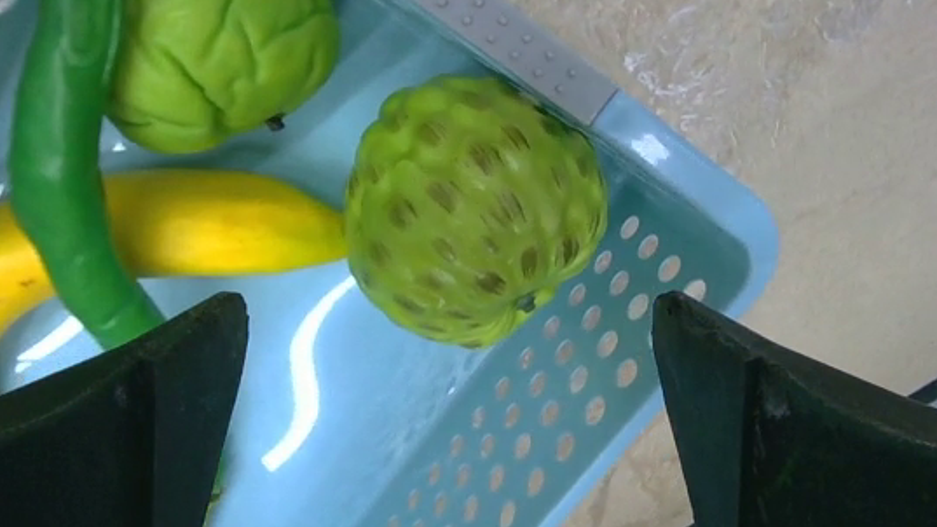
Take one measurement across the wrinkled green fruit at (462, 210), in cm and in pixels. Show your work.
True span ≈ 6.5 cm
Edge pixels: (360, 143), (565, 279)
Span in the image = √((565 − 360)² + (279 − 143)²) = 246 px
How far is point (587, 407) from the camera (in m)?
0.202
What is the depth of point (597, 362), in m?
0.207
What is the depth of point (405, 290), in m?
0.176
